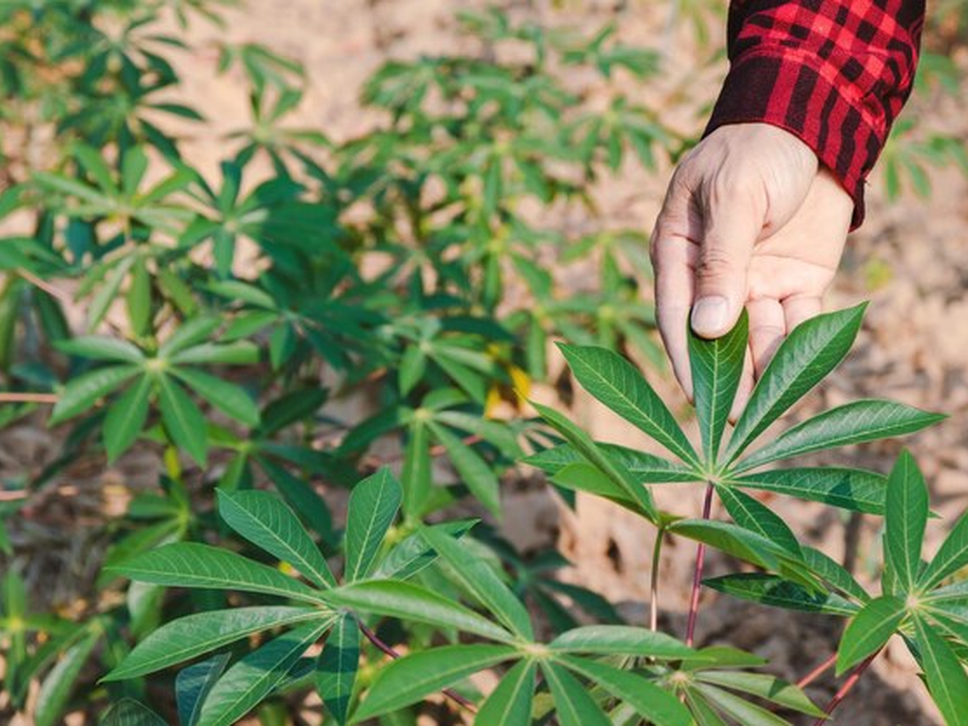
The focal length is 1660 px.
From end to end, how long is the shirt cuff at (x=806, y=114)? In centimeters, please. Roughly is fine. 12 cm
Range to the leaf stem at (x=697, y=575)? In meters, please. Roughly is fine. 0.96 m
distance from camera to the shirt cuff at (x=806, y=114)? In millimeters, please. 1155 mm
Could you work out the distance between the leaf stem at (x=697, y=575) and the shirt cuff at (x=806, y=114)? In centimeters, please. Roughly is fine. 37 cm
